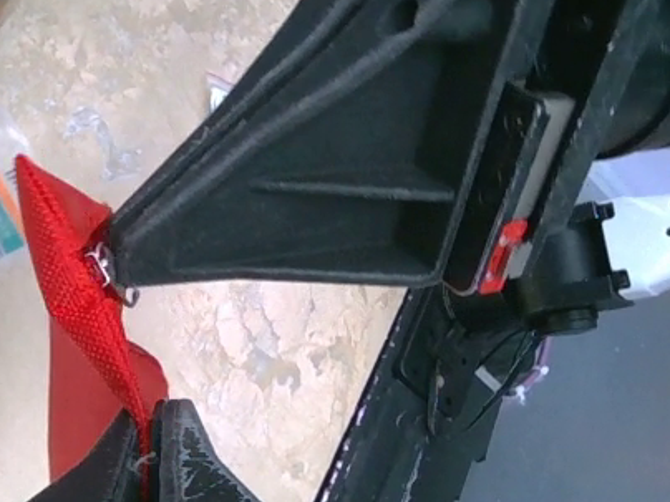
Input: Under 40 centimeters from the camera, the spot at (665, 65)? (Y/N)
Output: Y.
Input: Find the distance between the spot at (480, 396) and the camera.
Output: Roughly 61.7 centimeters from the viewpoint.
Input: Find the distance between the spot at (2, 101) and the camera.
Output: About 42.2 centimeters from the camera.
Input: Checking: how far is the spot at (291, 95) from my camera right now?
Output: The depth is 15.6 centimeters.
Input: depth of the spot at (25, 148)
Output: 42.3 centimeters or so.
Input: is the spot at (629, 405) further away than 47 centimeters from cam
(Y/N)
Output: Y.
